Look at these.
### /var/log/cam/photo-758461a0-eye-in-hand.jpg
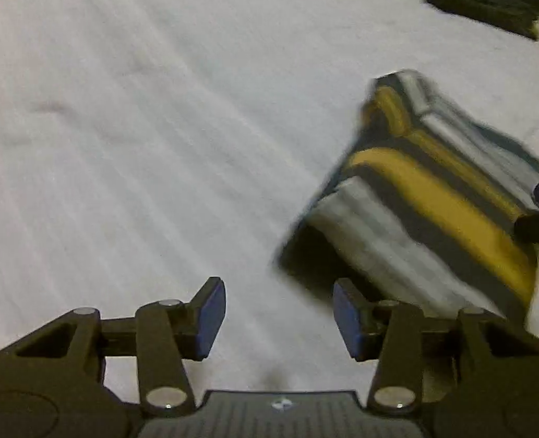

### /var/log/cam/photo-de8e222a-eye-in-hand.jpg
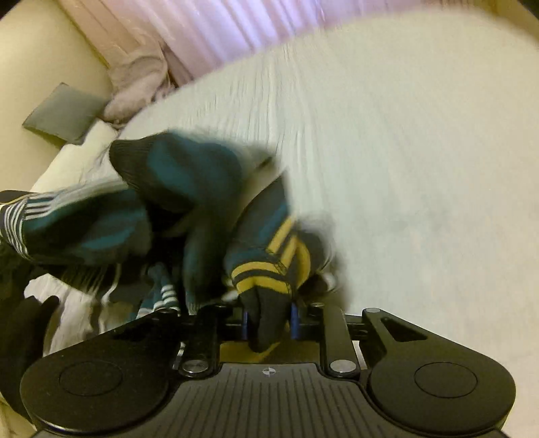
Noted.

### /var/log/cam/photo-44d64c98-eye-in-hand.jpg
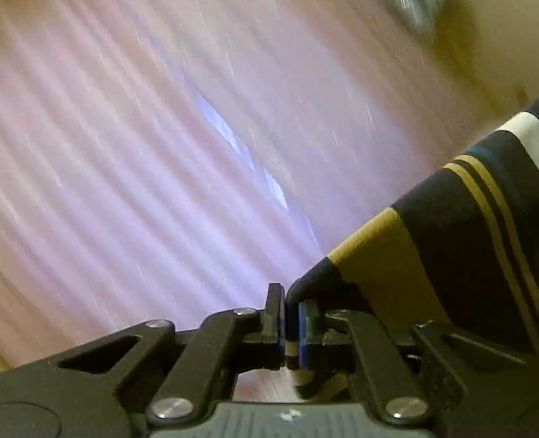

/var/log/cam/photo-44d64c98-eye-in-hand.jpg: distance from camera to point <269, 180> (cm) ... 136
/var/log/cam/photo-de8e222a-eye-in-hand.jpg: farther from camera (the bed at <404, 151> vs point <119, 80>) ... point <119, 80>
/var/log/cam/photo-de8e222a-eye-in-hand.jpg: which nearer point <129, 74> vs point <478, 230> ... point <478, 230>
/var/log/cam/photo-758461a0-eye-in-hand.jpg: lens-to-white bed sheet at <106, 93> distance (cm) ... 32
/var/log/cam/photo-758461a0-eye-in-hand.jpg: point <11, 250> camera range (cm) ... 23
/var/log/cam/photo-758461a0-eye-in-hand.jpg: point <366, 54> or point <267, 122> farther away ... point <366, 54>
